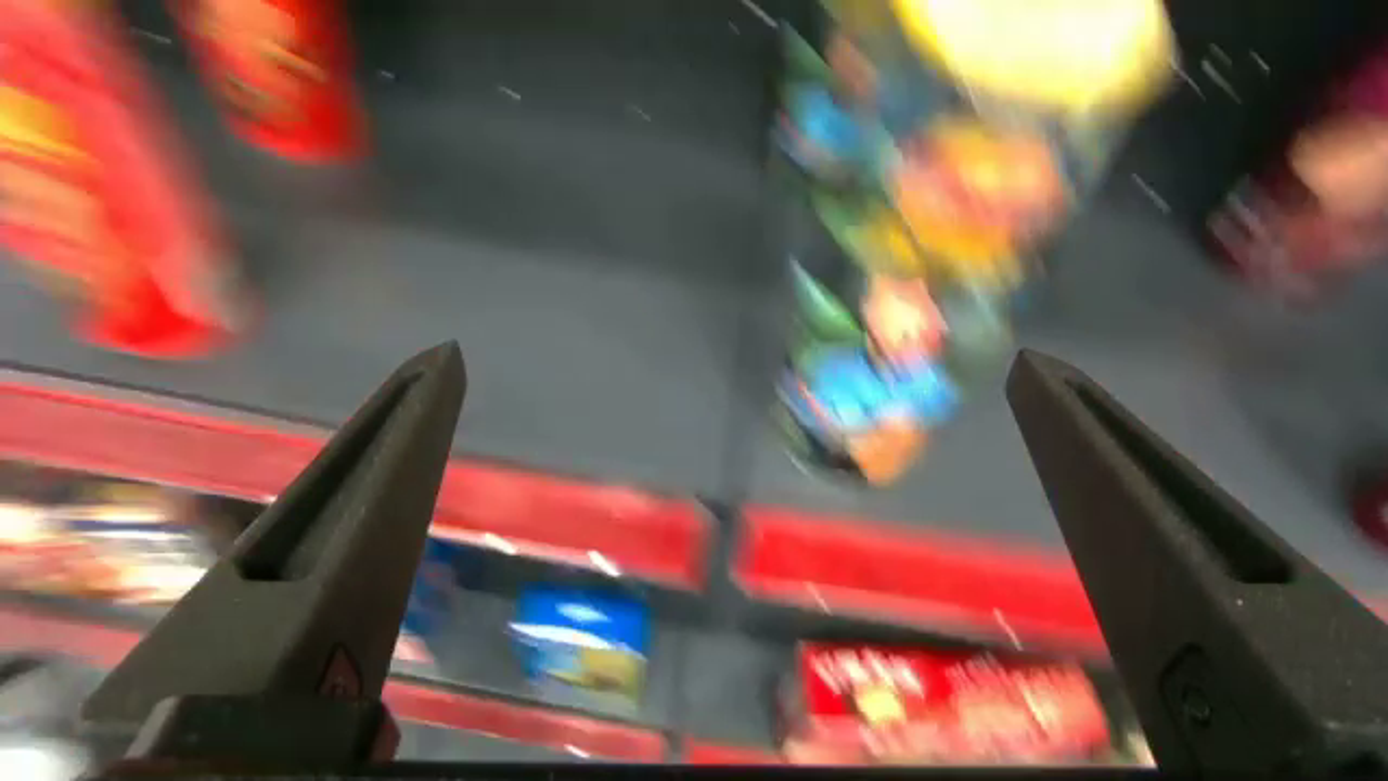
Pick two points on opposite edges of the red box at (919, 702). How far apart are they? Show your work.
Physical size ~ 24.6 cm
Edge pixels: (784, 702), (1098, 702)
Apparent size = 1098 - 784 = 314 px
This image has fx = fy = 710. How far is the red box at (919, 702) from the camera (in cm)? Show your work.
Distance from the camera = focal length * physical size / apparent size = 710 * 24.6 / 314 = 55.6 cm
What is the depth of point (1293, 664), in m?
0.067
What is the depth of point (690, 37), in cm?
49.7
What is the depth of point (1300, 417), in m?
0.360
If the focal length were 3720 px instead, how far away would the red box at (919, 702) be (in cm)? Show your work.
Distance from the camera = focal length * physical size / apparent size = 3720 * 24.6 / 314 = 291.4 cm
